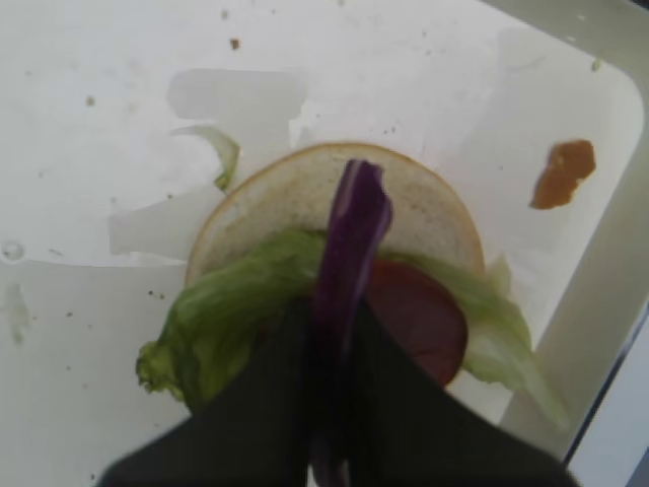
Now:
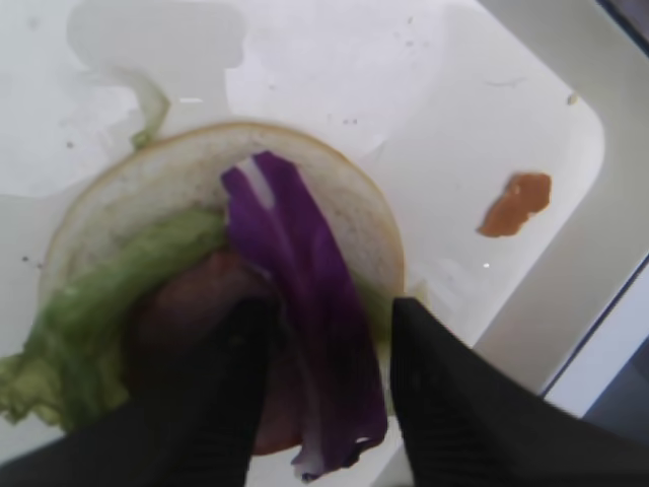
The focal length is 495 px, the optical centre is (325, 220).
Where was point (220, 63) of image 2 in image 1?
[272, 106]
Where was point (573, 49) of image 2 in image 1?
[583, 21]
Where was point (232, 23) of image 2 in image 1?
[277, 72]
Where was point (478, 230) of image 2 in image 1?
[531, 205]
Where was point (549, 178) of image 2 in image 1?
[589, 142]
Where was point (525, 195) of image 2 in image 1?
[569, 163]
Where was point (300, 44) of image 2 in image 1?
[334, 75]
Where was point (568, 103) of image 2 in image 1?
[593, 70]
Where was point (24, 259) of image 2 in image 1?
[150, 292]
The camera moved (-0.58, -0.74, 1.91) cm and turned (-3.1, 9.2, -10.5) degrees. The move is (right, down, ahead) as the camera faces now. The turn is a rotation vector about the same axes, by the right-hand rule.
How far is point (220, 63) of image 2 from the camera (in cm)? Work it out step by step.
Match in image 1: (272, 106)
Lens distortion: small
Corrected for the turn = (272, 106) rotated by (3.1, -9.2, 10.5) degrees = (214, 58)
Shift in x = 214 - 220 = -6 px, too small to triangulate
Depth by eye ≈ 11.8 cm
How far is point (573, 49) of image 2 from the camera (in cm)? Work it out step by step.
Match in image 1: (583, 21)
Lens distortion: small
Corrected for the turn = (583, 21) rotated by (3.1, -9.2, 10.5) degrees = (525, 46)
Shift in x = 525 - 573 = -48 px
Pixels from centre = 525 - 325 = 200 px
Depth = (focal length × move right - pixels from centre × move ahead) / shift = (495 × (-0.58) - 200 × 1.91) / (-48) = (-287.1 - 382) / (-48) = -669.1 / (-48) = 13.9 cm
